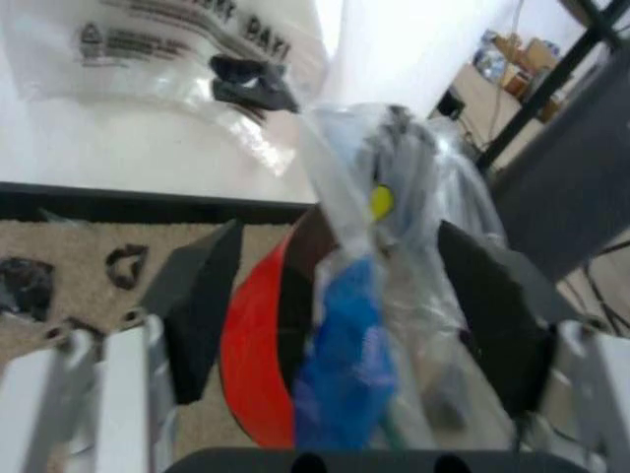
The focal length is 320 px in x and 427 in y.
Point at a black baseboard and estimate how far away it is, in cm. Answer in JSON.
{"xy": [23, 201], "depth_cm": 41.7}
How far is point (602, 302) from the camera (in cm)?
166.2
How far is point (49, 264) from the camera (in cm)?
42.7
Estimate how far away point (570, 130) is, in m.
0.591
